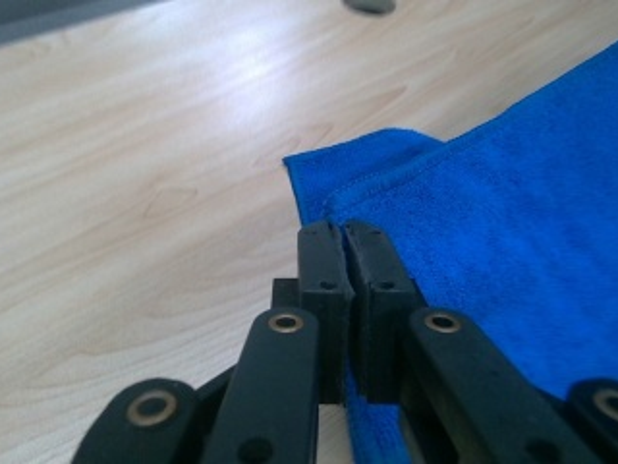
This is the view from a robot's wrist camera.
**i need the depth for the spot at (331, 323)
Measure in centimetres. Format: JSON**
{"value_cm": 7.9}

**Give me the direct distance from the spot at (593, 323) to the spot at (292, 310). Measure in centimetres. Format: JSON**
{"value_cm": 18.2}

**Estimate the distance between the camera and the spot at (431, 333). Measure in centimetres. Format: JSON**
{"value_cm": 6.8}

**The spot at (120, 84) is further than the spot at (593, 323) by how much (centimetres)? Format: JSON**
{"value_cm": 8.1}

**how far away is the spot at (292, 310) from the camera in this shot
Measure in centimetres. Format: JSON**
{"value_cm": 7.4}

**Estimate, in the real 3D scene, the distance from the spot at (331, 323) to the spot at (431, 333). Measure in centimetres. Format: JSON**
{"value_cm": 1.9}

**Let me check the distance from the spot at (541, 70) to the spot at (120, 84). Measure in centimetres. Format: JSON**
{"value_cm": 31.8}

